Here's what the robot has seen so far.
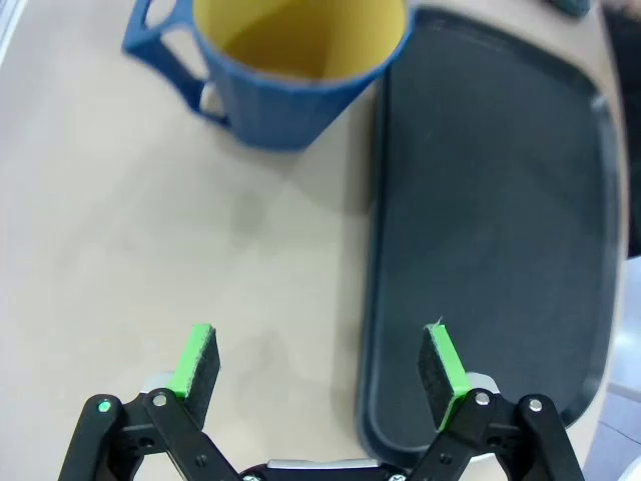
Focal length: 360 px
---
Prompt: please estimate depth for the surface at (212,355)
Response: 127 mm

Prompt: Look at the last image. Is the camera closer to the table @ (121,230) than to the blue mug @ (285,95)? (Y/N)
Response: N

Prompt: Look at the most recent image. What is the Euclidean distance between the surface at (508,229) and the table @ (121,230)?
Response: 268 mm

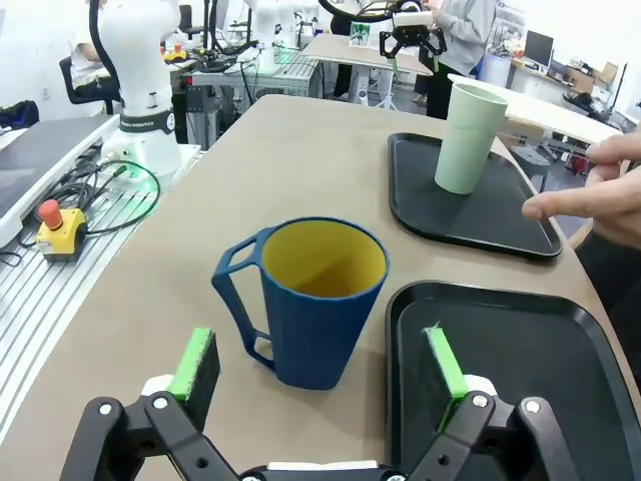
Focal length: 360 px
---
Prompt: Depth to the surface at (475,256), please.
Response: 423 mm

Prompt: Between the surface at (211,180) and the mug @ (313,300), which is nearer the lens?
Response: The mug @ (313,300)

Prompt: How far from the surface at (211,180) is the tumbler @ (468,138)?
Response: 375 mm

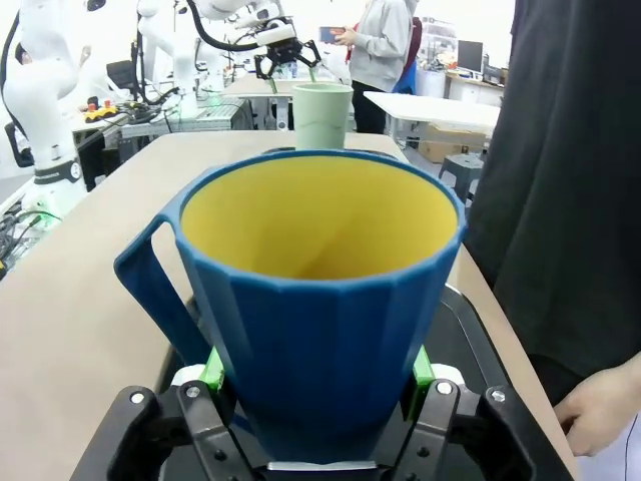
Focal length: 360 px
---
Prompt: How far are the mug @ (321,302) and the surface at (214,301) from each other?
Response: 24 mm

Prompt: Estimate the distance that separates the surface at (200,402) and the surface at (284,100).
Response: 1780 mm

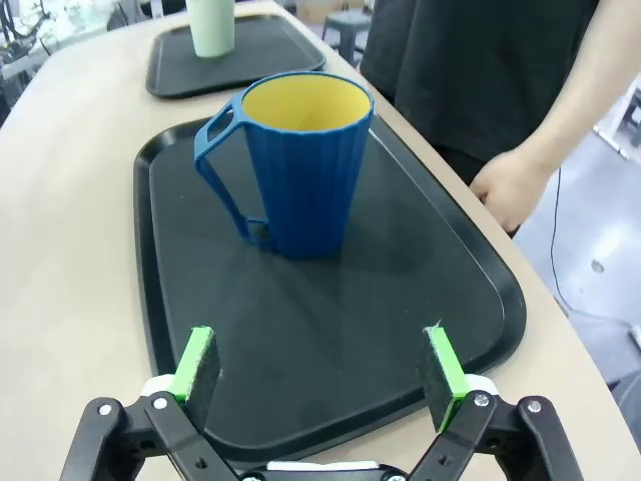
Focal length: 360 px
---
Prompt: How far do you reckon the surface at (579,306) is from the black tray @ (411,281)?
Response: 1403 mm

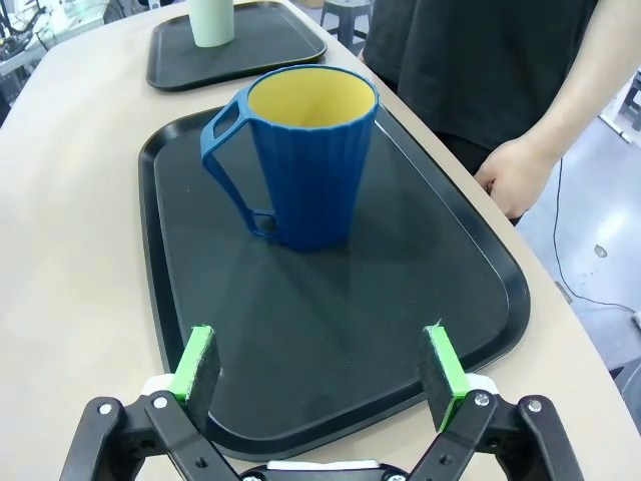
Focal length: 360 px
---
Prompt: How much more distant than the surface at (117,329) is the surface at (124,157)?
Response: 112 mm

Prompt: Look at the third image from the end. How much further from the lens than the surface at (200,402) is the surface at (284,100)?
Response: 1596 mm

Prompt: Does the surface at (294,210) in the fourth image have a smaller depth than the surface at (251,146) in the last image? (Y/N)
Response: Y

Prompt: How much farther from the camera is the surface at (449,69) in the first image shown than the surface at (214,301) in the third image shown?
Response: 164 mm

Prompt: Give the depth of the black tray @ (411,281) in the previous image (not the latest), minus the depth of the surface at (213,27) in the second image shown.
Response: -1612 mm

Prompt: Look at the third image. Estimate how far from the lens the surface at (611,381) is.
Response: 243 mm

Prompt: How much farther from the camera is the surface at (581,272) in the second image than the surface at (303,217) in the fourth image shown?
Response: 187 mm

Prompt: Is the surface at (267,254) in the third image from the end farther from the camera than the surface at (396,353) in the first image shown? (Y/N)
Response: N

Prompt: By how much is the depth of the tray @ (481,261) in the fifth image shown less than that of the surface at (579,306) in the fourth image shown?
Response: 948 mm

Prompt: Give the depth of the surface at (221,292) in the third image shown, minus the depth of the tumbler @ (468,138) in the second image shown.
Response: -406 mm

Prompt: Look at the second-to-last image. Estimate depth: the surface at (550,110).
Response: 321 mm

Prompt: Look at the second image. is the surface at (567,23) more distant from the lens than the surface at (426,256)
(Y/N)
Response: Y

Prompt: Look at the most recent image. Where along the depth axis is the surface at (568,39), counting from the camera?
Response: 276 mm

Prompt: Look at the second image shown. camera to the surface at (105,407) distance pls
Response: 82 mm

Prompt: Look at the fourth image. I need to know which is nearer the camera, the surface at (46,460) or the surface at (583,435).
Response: The surface at (46,460)

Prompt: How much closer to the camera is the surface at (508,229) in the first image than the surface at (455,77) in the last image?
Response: 117 mm

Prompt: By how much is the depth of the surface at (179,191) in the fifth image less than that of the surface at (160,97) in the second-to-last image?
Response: 113 mm

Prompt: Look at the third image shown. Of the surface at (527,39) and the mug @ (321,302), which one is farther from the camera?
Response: The surface at (527,39)

